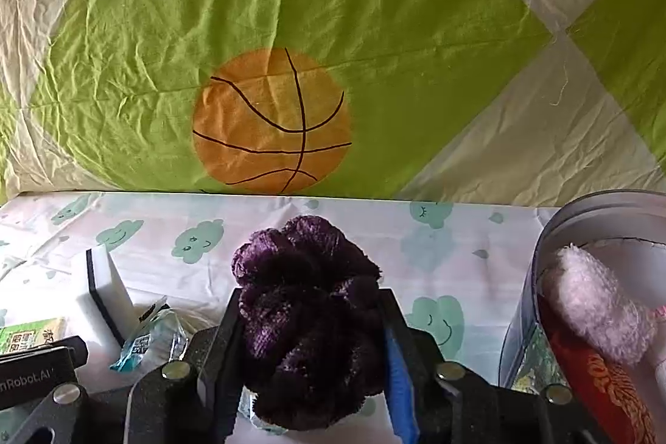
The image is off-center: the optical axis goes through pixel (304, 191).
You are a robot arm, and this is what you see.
Q: Taking the camera as the origin, where is the purple scrunchie? Express it as x, y, z in cm along x right, y down, z forward.
A: 0.0, 3.2, 9.5
